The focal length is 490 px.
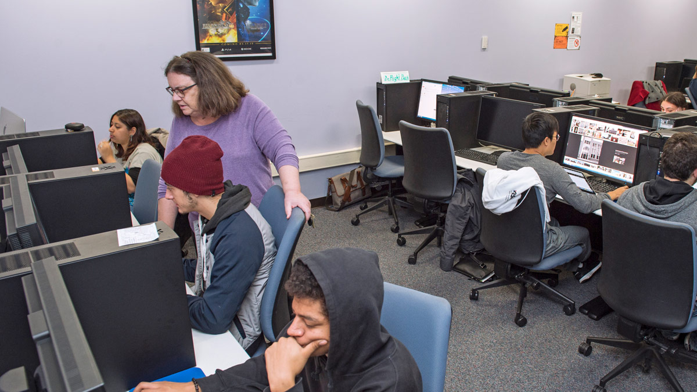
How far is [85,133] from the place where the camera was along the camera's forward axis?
1869 mm

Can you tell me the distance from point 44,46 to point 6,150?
170cm

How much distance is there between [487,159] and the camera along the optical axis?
10.7 ft

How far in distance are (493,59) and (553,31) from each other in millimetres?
833

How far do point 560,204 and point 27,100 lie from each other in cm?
351

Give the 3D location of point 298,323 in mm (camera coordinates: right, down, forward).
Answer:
(-100, 255, 991)

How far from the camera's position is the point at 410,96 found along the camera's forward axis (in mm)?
4199

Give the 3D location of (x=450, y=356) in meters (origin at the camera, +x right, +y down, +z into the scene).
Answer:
(0.47, 0.74, 2.28)

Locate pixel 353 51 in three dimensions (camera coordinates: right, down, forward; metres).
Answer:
(0.04, -1.19, 4.09)

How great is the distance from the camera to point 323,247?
352cm

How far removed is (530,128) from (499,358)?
1153mm

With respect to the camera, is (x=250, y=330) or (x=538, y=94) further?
(x=538, y=94)

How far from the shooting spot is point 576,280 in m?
2.95

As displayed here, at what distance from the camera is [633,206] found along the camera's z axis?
84.8 inches

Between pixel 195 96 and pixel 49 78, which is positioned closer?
pixel 195 96

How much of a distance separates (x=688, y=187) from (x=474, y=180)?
121cm

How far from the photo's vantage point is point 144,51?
11.0ft

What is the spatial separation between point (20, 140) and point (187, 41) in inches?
76.4

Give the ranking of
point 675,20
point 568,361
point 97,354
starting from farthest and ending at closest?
point 675,20 → point 568,361 → point 97,354

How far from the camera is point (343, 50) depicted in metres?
4.05

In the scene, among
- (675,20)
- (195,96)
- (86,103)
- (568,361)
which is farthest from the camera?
(675,20)

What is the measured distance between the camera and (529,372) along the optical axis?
2.15m
